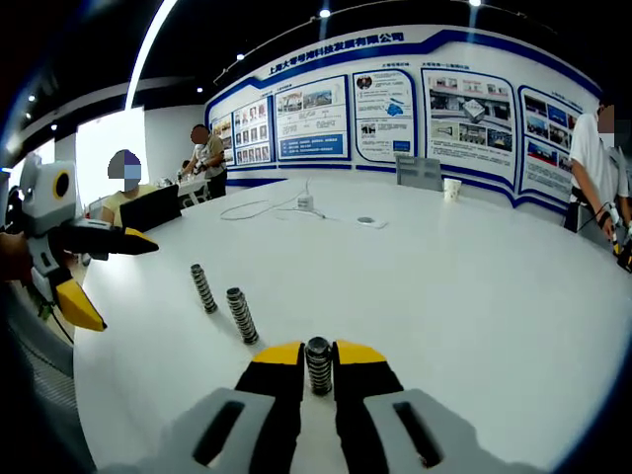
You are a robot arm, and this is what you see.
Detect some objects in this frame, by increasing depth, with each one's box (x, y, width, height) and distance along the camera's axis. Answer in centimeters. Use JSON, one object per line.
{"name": "black laptop", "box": [119, 185, 63, 47], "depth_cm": 48.9}
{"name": "white power adapter", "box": [297, 195, 17, 16], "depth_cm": 52.1}
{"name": "paper cup", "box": [443, 179, 18, 22], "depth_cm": 62.9}
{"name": "grey office chair", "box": [396, 155, 46, 37], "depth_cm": 159.4}
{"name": "blue white wall poster", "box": [353, 70, 63, 93], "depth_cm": 168.3}
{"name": "grey office chair", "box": [178, 195, 17, 15], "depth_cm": 188.4}
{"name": "grey office chair", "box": [194, 184, 16, 18], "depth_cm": 209.3}
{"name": "blue white wall poster", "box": [275, 76, 74, 84], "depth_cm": 231.3}
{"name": "blue white wall poster", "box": [233, 98, 39, 67], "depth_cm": 288.2}
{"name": "blue white wall poster", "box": [211, 115, 23, 51], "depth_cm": 337.4}

